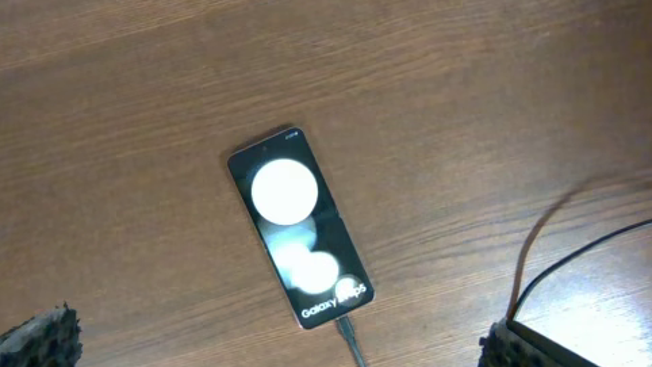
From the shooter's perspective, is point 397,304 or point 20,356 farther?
point 397,304

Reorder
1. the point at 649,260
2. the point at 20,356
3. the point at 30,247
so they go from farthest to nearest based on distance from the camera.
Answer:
the point at 649,260 → the point at 30,247 → the point at 20,356

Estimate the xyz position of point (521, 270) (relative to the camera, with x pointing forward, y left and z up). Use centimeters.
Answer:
(40.3, -17.3, -7.7)

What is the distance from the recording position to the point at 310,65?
386 mm

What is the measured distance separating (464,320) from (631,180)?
194mm

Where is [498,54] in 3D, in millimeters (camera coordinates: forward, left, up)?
(401, -152, 114)

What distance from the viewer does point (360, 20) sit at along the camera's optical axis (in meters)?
0.390

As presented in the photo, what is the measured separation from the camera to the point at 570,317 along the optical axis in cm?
40.8

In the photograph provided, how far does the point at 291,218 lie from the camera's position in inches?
14.83

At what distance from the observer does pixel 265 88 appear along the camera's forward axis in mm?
382

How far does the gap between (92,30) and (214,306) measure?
0.265m

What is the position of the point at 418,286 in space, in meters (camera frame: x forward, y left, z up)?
(0.395, -0.081, -0.091)

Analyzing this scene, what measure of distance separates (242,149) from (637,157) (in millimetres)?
352

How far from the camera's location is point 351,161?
1.276 feet

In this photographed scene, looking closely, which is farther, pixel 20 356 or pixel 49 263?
pixel 49 263

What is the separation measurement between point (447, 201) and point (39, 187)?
1.175ft

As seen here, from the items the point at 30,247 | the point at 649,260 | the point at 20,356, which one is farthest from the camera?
the point at 649,260

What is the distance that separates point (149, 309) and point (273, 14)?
281 millimetres

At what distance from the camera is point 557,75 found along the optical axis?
0.406m

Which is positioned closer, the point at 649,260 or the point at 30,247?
the point at 30,247

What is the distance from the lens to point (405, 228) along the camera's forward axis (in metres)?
0.393

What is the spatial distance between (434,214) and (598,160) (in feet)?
0.509

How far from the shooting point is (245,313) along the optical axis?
0.381 metres
